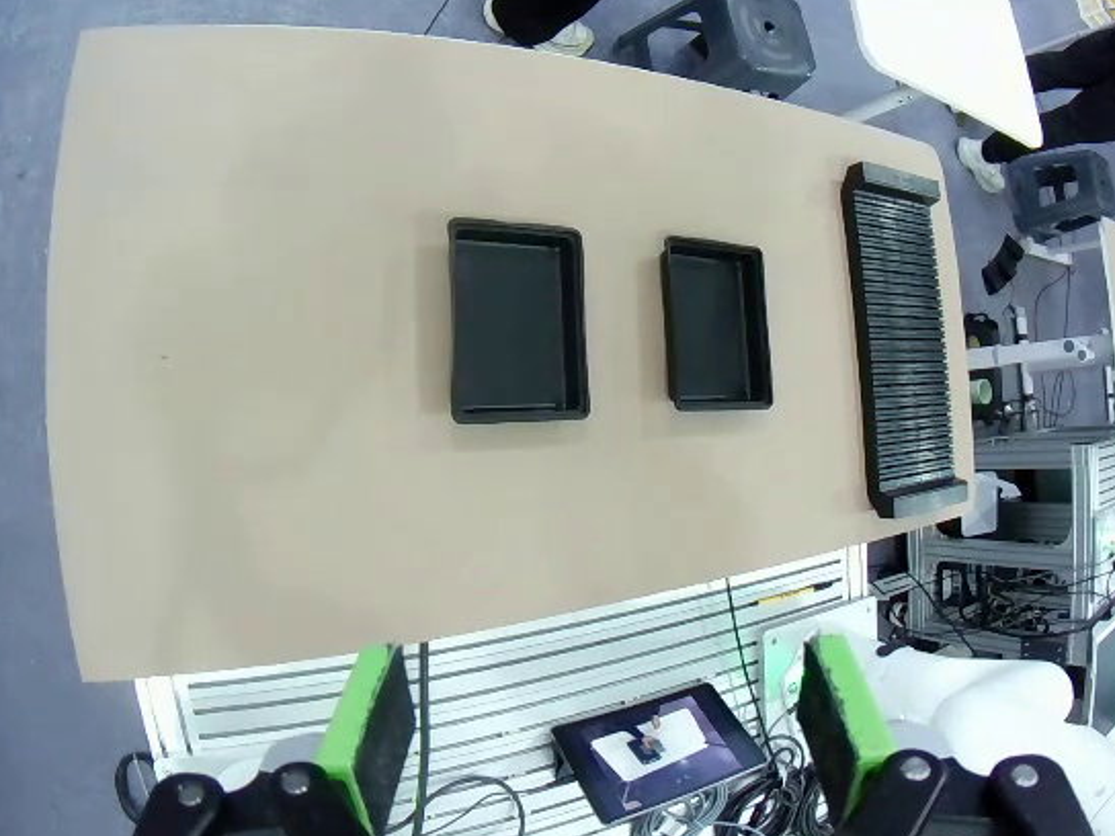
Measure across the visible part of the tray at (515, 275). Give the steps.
Actual size: about 12.8 cm
Opposite edges: (454, 321), (583, 320)
Size in pixels = sqrt((583 - 454)^2 + (321 - 320)^2) = 129 px
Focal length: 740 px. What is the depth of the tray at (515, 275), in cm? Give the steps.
Depth = focal length * actual size / size in pixels = 740 * 12.8 / 129 = 73.4 cm
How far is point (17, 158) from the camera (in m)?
1.091
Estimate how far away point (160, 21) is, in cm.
122.3
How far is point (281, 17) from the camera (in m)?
1.362
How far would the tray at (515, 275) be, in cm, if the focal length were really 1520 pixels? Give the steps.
Depth = focal length * actual size / size in pixels = 1520 * 12.8 / 129 = 150.8 cm
